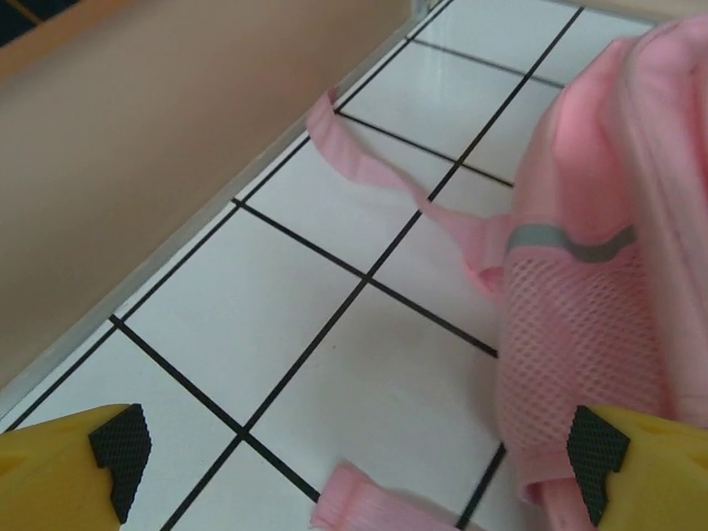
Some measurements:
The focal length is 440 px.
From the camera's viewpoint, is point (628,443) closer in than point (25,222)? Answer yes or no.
Yes.
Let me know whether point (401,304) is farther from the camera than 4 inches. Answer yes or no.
Yes.
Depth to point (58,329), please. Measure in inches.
9.8
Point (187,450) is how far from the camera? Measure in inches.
8.0
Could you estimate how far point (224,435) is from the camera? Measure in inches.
8.1
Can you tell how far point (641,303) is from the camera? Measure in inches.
6.1
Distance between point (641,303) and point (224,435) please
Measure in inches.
7.2
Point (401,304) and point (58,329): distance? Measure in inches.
7.7
